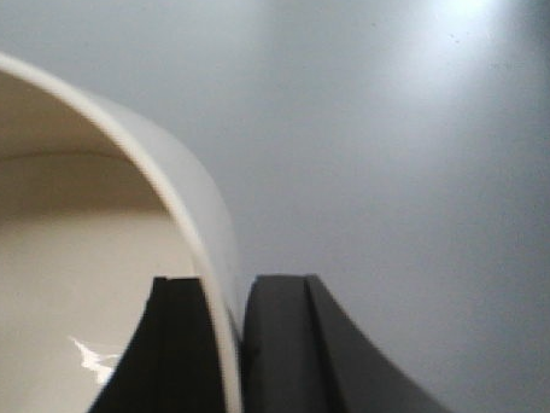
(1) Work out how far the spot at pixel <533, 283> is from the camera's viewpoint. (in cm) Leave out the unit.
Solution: 123.2
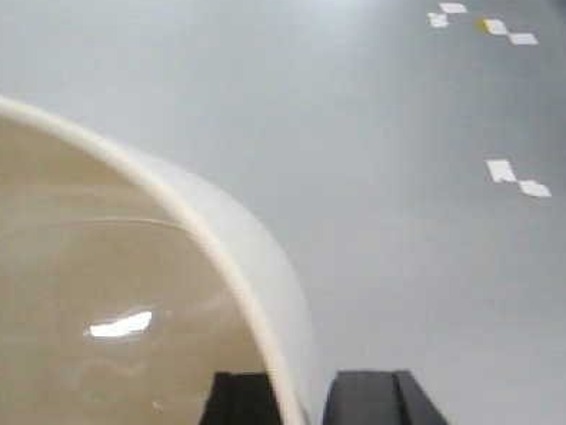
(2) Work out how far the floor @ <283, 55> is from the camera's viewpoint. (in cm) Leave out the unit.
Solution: 182.7
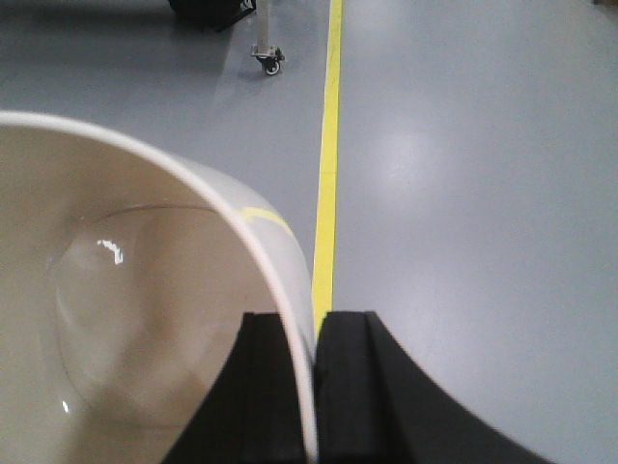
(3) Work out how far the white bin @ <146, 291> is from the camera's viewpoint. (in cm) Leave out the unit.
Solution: 19.4
